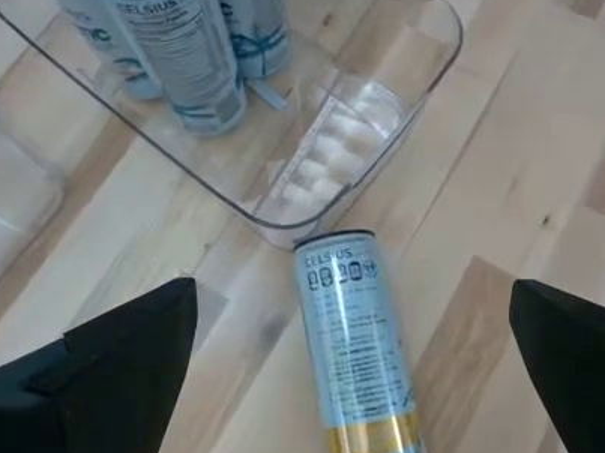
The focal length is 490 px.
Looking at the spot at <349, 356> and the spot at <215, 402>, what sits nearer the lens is the spot at <349, 356>.
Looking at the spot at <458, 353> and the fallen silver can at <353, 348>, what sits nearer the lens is the fallen silver can at <353, 348>.
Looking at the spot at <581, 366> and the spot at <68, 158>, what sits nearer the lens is the spot at <581, 366>.
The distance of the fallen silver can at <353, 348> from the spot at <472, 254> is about 121 millimetres.
